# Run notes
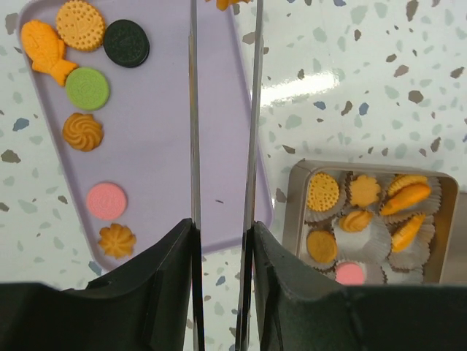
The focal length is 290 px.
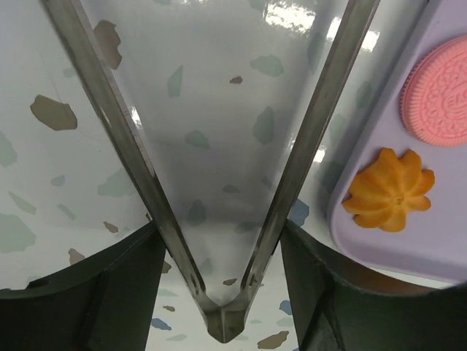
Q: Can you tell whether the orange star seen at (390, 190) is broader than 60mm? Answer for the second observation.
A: no
